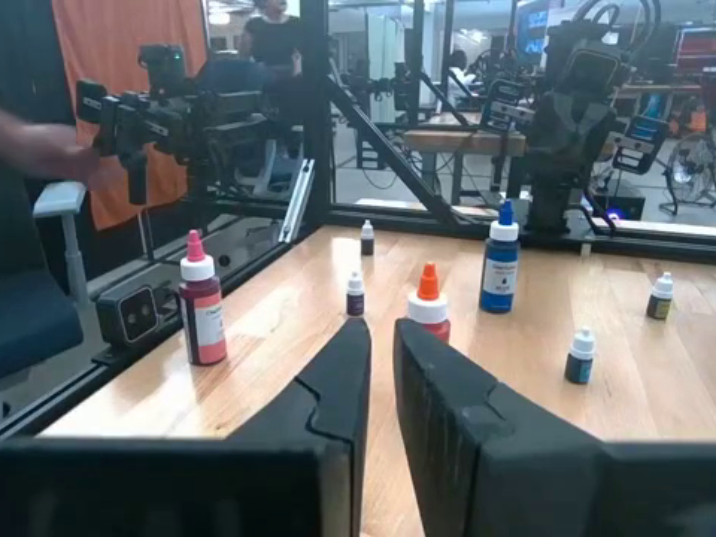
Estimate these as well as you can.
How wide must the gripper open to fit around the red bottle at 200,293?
33 mm

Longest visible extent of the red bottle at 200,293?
119 mm

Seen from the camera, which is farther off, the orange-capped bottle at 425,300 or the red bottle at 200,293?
the red bottle

